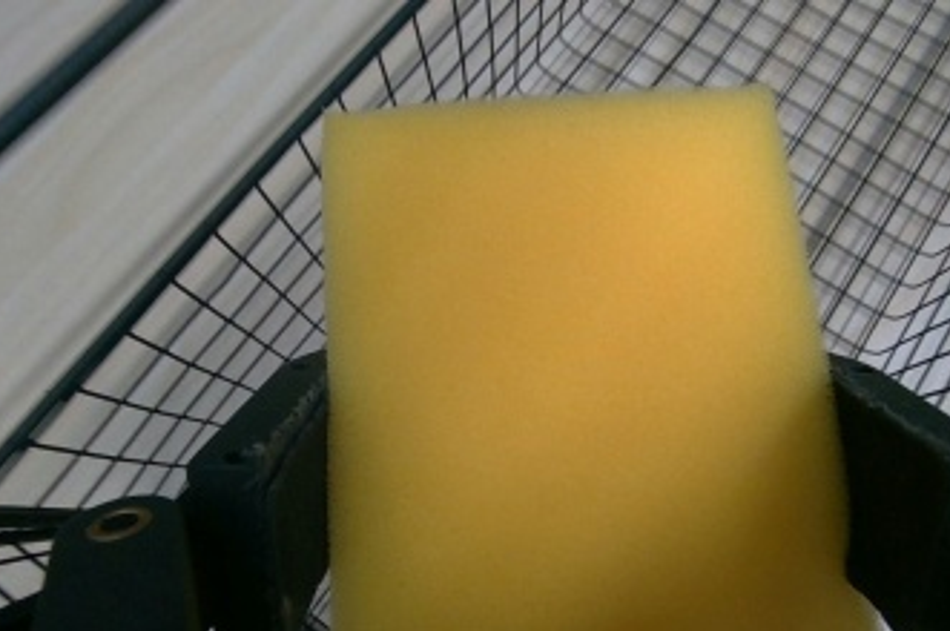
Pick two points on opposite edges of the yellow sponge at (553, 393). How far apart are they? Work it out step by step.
Real size ≈ 6.6 cm
Endpoints: (334, 398), (827, 387)
Size in the image = √((827 − 334)² + (398 − 387)²) = 493 px
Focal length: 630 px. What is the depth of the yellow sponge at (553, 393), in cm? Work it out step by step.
Distance from the camera = focal length × real size ÷ size in the image = 630 × 6.6 ÷ 493 = 8.4 cm
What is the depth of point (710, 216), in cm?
8.6
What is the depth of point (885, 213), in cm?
20.6
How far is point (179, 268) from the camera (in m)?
0.120
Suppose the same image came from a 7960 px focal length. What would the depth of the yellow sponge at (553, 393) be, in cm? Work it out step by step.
Distance from the camera = focal length × real size ÷ size in the image = 7960 × 6.6 ÷ 493 = 106.6 cm
